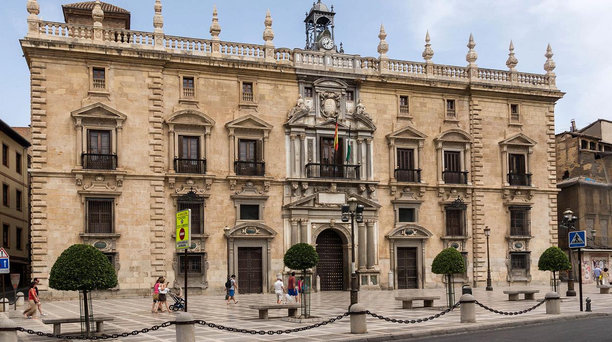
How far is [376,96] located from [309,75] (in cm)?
411

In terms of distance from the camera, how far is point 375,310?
73.8ft

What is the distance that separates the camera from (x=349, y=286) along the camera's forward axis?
34.3 metres

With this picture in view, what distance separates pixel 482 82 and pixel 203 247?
62.3 feet

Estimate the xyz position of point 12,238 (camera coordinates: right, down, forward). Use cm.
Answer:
(-1992, 458, 4316)

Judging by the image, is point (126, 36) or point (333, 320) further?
point (126, 36)

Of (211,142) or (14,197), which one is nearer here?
(211,142)

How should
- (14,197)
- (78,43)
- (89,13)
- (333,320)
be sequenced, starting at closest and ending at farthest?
1. (333,320)
2. (78,43)
3. (89,13)
4. (14,197)

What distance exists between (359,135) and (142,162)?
38.1 feet

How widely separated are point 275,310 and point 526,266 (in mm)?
19790

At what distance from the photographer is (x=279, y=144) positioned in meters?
33.4

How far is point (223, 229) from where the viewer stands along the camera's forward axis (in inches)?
1251

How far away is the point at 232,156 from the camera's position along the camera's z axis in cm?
3222

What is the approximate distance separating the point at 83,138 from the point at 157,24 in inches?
267

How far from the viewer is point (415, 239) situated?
116 feet

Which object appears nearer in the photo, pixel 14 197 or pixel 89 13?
pixel 89 13

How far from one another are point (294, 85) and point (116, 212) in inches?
451

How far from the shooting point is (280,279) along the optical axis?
971 inches

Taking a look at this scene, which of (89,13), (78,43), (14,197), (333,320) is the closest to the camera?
(333,320)

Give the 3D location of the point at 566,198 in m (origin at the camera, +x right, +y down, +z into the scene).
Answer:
(17.97, 1.91, 43.84)

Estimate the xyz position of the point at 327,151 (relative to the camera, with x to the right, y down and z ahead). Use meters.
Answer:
(1.18, -1.05, 34.41)

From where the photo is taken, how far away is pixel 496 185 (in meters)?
37.2

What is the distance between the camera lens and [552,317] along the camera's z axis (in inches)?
770
